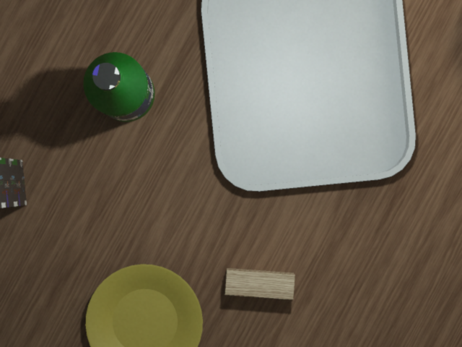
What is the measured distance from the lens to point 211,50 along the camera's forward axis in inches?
70.15

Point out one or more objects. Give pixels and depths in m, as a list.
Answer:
- bottle (118, 87): 1.552 m

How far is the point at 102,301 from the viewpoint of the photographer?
180.1 centimetres

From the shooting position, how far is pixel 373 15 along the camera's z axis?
5.953 feet

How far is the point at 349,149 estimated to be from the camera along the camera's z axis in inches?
71.39

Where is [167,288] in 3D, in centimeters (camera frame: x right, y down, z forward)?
(-8.5, 15.4, 180.6)

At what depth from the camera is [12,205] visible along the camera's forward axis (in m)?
1.697

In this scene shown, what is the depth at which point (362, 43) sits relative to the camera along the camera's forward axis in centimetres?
181.4

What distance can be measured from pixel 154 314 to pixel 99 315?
0.240 ft

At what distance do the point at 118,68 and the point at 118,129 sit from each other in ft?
0.804

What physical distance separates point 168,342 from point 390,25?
0.518m

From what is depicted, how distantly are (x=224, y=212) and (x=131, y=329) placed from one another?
19.9 centimetres

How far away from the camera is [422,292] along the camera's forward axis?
1815 millimetres

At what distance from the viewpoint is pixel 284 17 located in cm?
181.4

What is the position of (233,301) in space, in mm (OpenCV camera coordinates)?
(3, 171, 1815)
